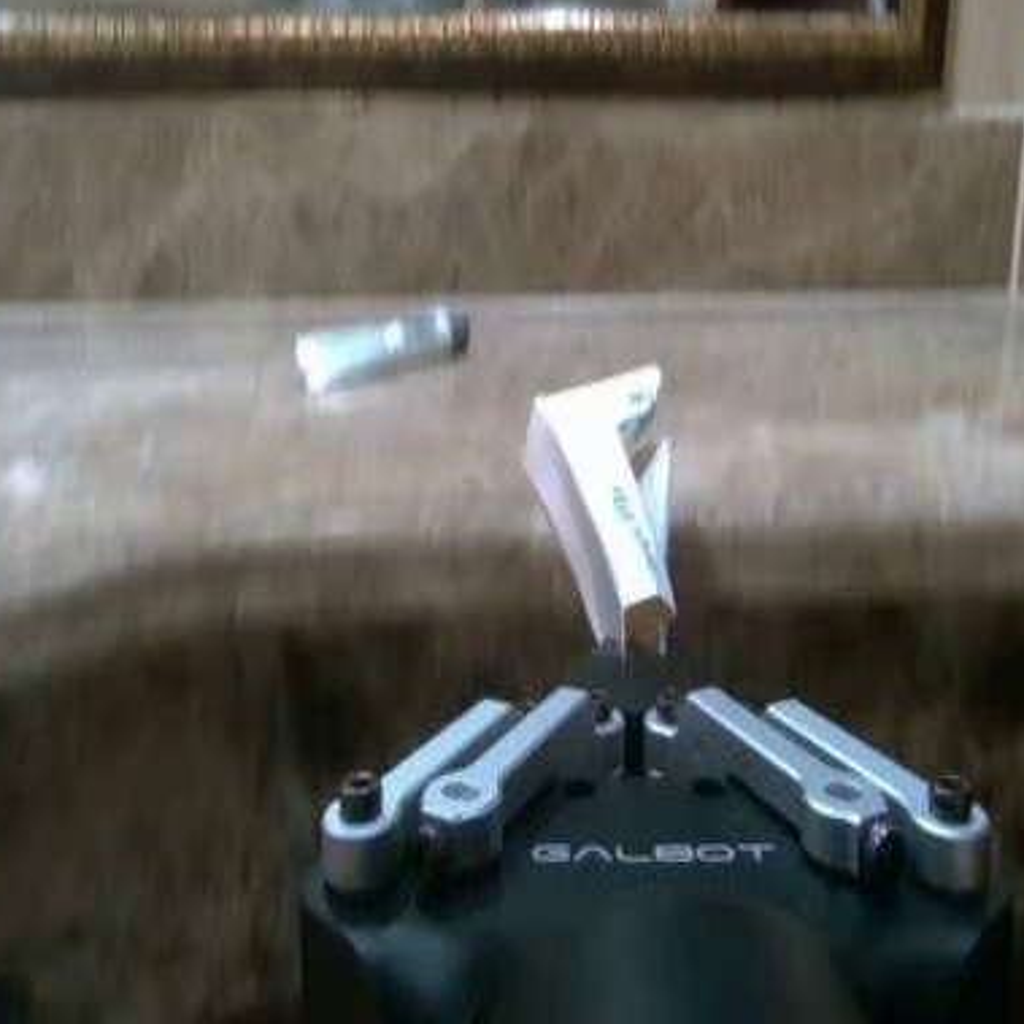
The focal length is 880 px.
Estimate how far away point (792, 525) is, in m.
0.401
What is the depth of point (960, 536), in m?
0.410
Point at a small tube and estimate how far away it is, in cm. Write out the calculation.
Location: (385, 349)
Edge pixels: (299, 367), (468, 332)
Apparent size = √((468 − 299)² + (367 − 332)²) = 173 px
Physical size ≈ 11.6 cm
Distance = focal length × physical size / apparent size = 880 × 11.6 / 173 = 59.0 cm
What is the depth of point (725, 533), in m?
0.397
